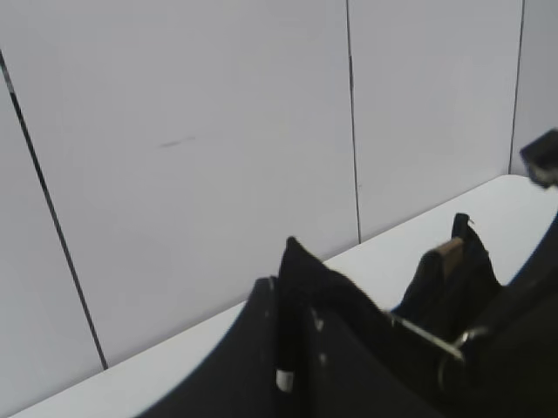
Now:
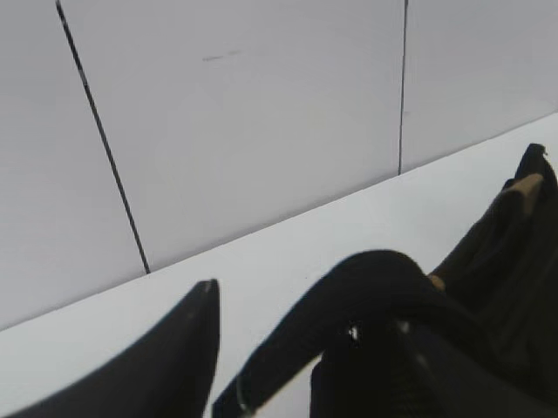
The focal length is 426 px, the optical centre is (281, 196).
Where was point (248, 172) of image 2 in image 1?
[209, 253]
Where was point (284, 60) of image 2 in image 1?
[239, 144]
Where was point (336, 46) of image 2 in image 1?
[288, 129]
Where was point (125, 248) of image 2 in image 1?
[81, 343]
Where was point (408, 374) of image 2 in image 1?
on the gripper
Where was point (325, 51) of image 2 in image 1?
[277, 134]
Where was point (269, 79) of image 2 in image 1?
[225, 163]
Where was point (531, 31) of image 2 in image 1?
[466, 106]
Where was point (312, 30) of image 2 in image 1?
[264, 116]
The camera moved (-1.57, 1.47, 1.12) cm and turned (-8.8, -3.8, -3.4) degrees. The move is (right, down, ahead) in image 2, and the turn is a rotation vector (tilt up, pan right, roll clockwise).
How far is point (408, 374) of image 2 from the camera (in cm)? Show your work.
In image 1: it moves with the camera, so can't triangulate
Estimated depth ≈ 7.7 cm
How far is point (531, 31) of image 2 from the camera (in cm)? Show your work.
In image 1: (466, 106)
Lens distortion: small
With the camera's turn undone = (466, 106) rotated by (8.8, 3.8, 3.4) degrees = (518, 44)
Disparity in x = 518 − 531 = -13 px
Pixels from centre = 518 − 281 = 237 px
Depth = (focal length × move right − pixels from centre × move ahead) / disparity = (426 × (-1.57) − 237 × 1.12) / (-13) = (-668.82 − 265.44) / (-13) = -934.26 / (-13) = 71.9 cm
